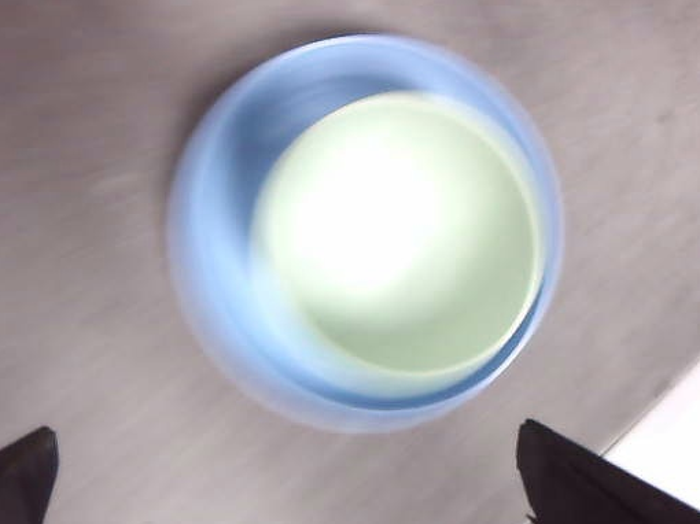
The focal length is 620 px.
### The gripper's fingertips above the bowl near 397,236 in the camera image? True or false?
False.

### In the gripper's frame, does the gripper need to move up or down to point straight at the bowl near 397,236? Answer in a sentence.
To aim directly at the bowl near 397,236, the end effector must shift, in its own frame, down.

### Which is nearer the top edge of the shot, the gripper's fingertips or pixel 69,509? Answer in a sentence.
The gripper's fingertips are nearer the top of the shot than pixel 69,509.

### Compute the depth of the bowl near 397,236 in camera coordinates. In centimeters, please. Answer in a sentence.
From where the picture was taken, the bowl near 397,236 is about 35.1 cm away.

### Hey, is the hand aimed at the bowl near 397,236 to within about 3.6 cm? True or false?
false

